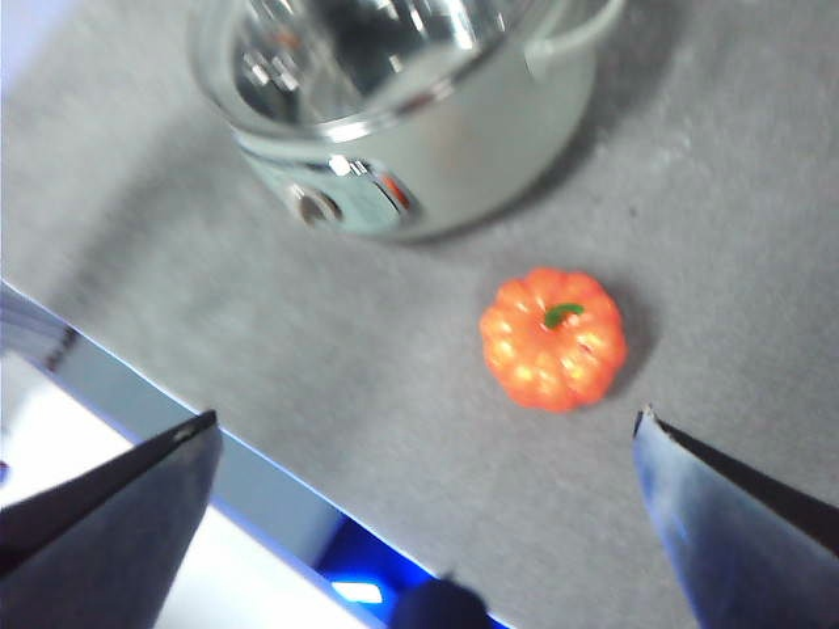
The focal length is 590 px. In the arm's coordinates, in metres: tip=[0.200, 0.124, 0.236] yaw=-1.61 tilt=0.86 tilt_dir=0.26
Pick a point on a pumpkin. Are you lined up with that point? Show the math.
Pumpkin: at (553, 341)
Spot straight below the gripper: (556, 524)
Error right in the image ≈ 0.012 m
Error up in the image ≈ 0.088 m
Image right, in the arm's axes = (cos(yaw), sin(yaw)) = (cos(-1.61), sin(-1.61)) = (-0.039, -0.999)
Image up, in the arm's axes = (-sin(yaw), cos(yaw)) = (0.999, -0.039)
Move = error right * image right + error up * image up = 0.012 * (-0.039, -0.999) + 0.088 * (0.999, -0.039) = (0.087, -0.015) m
Target = tip + move = (0.200, 0.124) + (0.087, -0.015) = (0.287, 0.109) m
Length of the move = sqrt(0.087^2 + (-0.015)^2) = 0.088 m
Lined up (within 0.02 m)? 0.088 >= 0.02, so no
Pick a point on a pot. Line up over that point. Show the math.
Pot: at (434, 144)
Spot straight below the gripper: (556, 524)
Error right in the image ≈ -0.037 m
Error up in the image ≈ 0.185 m
Image right, in the arm's axes = (cos(yaw), sin(yaw)) = (cos(-1.61), sin(-1.61)) = (-0.039, -0.999)
Image up, in the arm's axes = (-sin(yaw), cos(yaw)) = (0.999, -0.039)
Move = error right * image right + error up * image up = -0.037 * (-0.039, -0.999) + 0.185 * (0.999, -0.039) = (0.186, 0.030) m
Target = tip + move = (0.200, 0.124) + (0.186, 0.030) = (0.386, 0.154) m
Length of the move = sqrt(0.186^2 + 0.030^2) = 0.188 m
Already lined up (within 0.02 m)? 0.188 >= 0.02, so no
